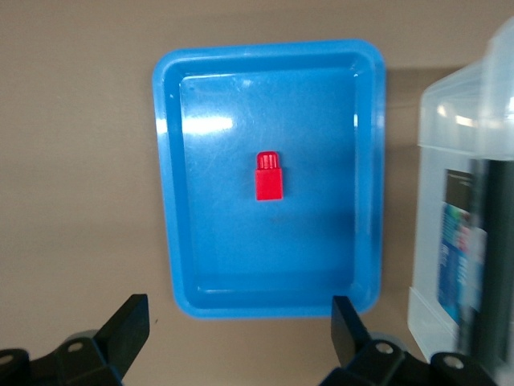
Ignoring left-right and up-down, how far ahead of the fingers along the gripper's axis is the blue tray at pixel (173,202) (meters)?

Close to 0.224 meters.

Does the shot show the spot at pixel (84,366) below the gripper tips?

Yes.

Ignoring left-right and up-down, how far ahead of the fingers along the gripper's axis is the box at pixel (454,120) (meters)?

Close to 0.136 meters.

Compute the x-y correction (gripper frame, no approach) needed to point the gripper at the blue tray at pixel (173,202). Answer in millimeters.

Go 96 millimeters left and 36 millimeters up.

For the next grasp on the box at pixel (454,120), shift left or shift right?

right

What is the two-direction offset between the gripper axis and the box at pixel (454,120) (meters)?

You'd move 0.192 meters right and 0.122 meters up.

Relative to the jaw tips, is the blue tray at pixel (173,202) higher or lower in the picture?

In the picture, the blue tray at pixel (173,202) appears higher than the jaw tips.

